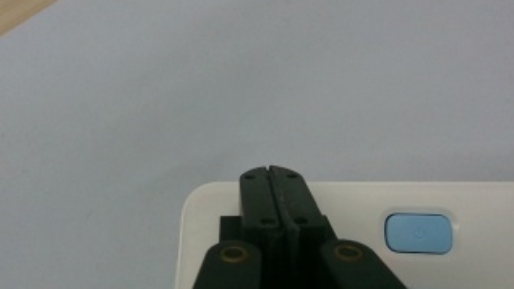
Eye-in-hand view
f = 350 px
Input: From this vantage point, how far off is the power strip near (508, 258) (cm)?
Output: 9.6 centimeters.
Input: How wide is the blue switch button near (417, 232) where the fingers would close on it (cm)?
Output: 1.1 centimeters.
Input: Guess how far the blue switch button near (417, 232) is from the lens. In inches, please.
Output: 4.0 inches.
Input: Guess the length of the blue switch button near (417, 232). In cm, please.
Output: 1.8 centimeters.
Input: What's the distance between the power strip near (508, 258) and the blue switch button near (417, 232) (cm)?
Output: 2.4 centimeters.
